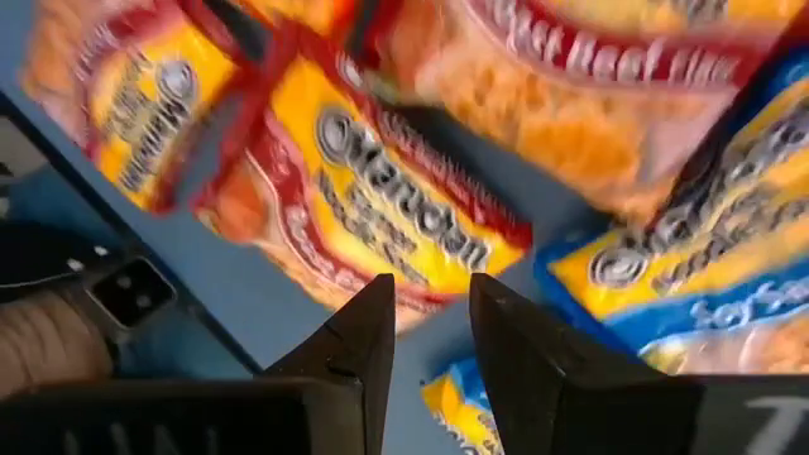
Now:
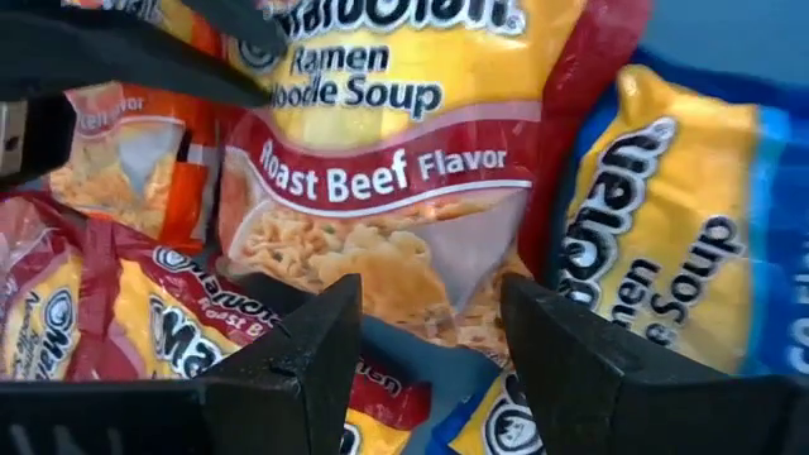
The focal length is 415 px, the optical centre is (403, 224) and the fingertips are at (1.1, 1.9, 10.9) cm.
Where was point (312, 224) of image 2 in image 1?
[536, 80]
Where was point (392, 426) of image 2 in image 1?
[512, 246]
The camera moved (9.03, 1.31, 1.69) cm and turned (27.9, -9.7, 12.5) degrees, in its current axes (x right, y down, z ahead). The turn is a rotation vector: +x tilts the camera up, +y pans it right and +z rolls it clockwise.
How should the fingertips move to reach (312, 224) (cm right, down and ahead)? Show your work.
Match in image 1: (536, 80)
Lens distortion: small
Corrected for the turn = (536, 80) rotated by (-27.9, 9.7, -12.5) degrees = (595, 251)
Disparity in x = 595 - 312 = 283 px
Pixels from centre = 595 - 403 = 192 px
Depth = (focal length * move right - pixels from centre * move ahead) / disparity = (415 * 9.03 - 192 * 1.69) / 283 = (3747.45 - 324.48) / 283 = 3422.97 / 283 = 12.1 cm
Right of the camera = (x - centre x) * depth / focal length = (312 - 403) * 12.1 / 415 = -2.7 cm
Down from the camera = (y - centre y) * depth / focal length = (224 - 224) * 12.1 / 415 = 0.0 cm
From the fingertips = (right, down, depth) - fingertips = (-2.7, 0.0, 12.1) - (1.1, 1.9, 10.9) = (-3.8, -1.9, 1.2) cm
If I closed now, would that point be between the fingertips? no
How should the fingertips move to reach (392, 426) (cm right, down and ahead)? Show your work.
Match in image 1: (512, 246)
Lens distortion: small
Corrected for the turn = (512, 246) rotated by (-27.9, 9.7, -12.5) degrees = (644, 440)
Disparity in x = 644 - 392 = 252 px
Pixels from centre = 644 - 403 = 241 px
Depth = (focal length * move right - pixels from centre * move ahead) / disparity = (415 * 9.03 - 241 * 1.69) / 252 = (3747.45 - 407.29) / 252 = 3340.16 / 252 = 13.3 cm
Right of the camera = (x - centre x) * depth / focal length = (392 - 403) * 13.3 / 415 = -0.4 cm
Down from the camera = (y - centre y) * depth / focal length = (426 - 224) * 13.3 / 415 = 6.5 cm
From the fingertips = (right, down, depth) - fingertips = (-0.4, 6.5, 13.3) - (1.1, 1.9, 10.9) = (-1.5, 4.6, 2.4) cm
If I closed now, would that point be between the fingertips? no
